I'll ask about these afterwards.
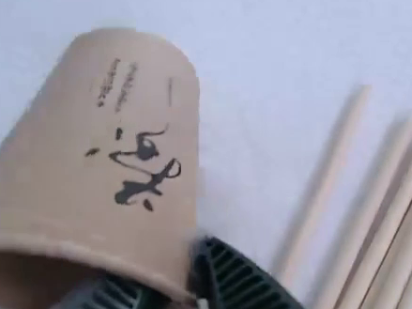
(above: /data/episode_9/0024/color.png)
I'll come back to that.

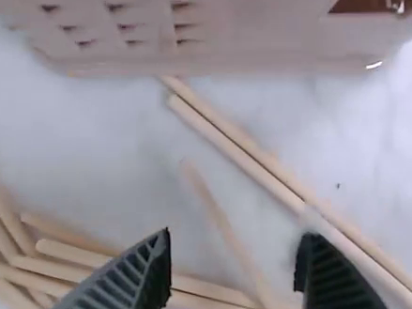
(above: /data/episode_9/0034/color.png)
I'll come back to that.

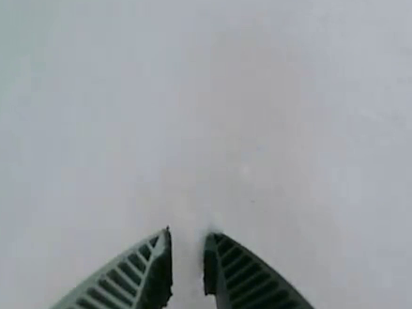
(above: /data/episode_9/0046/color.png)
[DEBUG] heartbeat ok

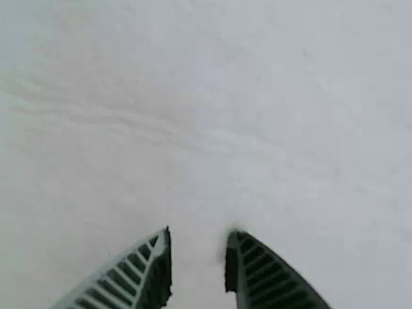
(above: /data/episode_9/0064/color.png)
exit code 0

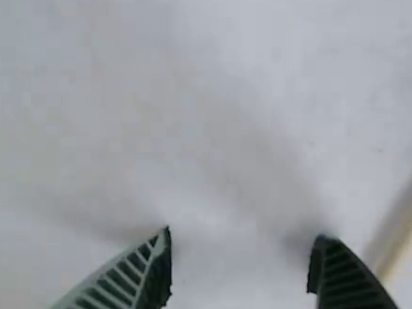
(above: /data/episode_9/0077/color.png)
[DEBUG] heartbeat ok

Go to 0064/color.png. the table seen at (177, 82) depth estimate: 186 millimeters
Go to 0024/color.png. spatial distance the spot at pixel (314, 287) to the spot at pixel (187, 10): 139 millimeters
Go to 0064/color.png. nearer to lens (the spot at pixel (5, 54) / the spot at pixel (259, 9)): the spot at pixel (259, 9)
